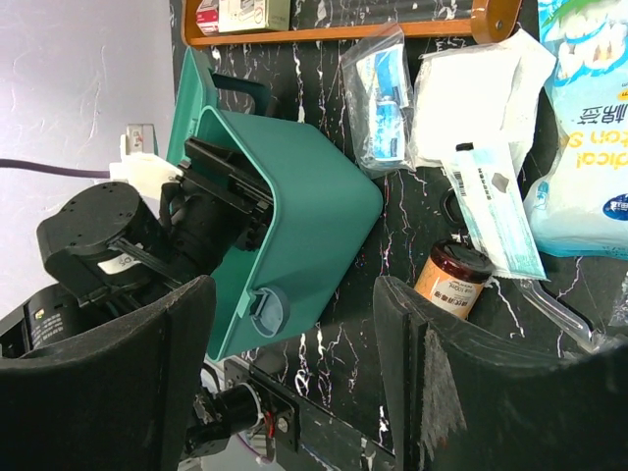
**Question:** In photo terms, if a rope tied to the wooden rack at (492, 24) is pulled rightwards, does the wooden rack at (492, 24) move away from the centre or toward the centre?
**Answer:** away from the centre

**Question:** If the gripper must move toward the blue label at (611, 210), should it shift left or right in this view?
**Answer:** right

